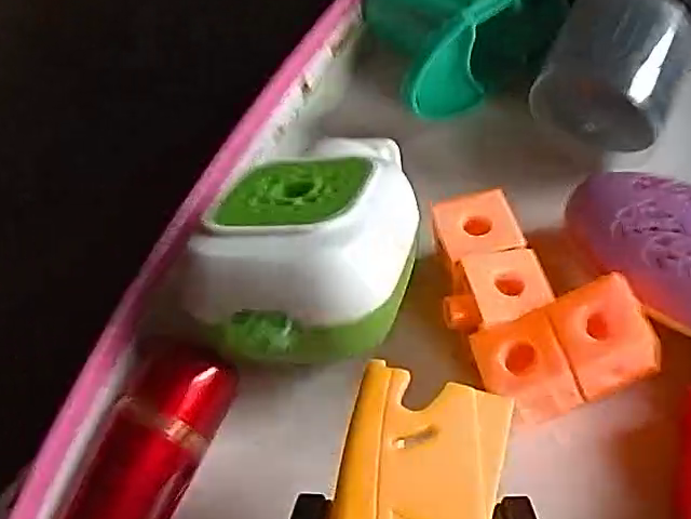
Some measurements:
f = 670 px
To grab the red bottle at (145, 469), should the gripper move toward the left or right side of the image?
left
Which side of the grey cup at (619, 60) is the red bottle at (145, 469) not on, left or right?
right
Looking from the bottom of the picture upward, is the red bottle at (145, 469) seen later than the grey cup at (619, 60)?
no
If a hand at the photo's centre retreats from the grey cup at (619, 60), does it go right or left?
left
